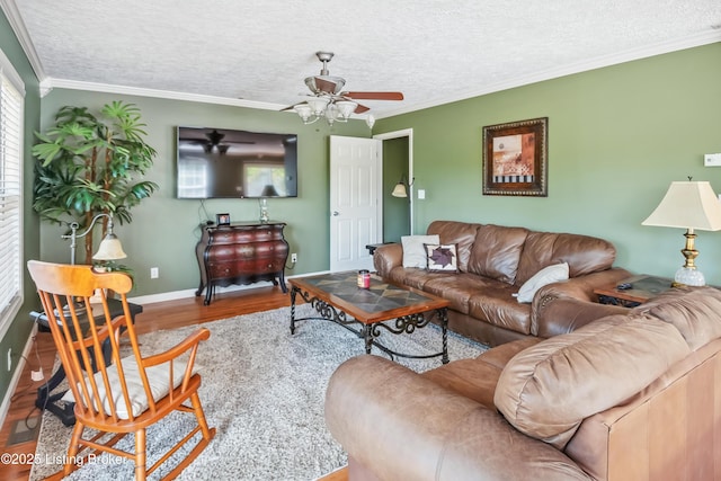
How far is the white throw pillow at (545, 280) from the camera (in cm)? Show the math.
Endpoints: (516, 298), (568, 265)
Actual size ≈ 46.6 cm
Size in the image = sqrt((568 - 516)^2 + (298 - 265)^2) = 62 px
Focal length ≈ 410 px
Distance = focal length * actual size / size in the image = 410 * 46.6 / 62 = 308.2 cm
